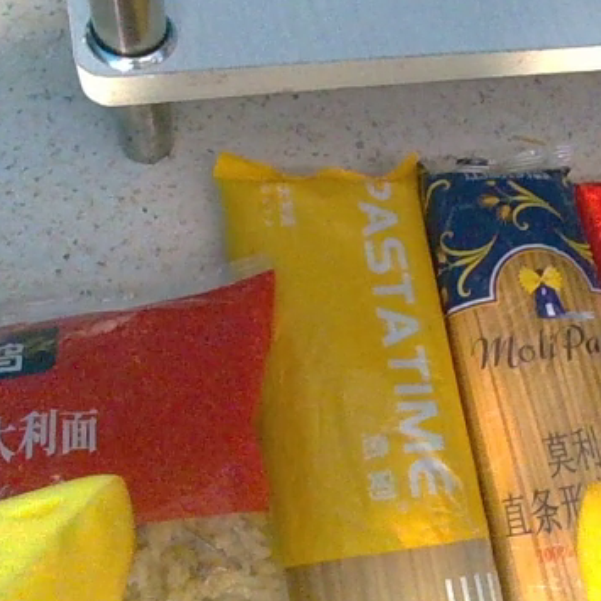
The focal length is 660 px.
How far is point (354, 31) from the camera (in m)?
0.25
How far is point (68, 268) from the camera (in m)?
0.26
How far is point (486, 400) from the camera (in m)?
0.24
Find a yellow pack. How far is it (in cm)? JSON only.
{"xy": [364, 434], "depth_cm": 22.4}
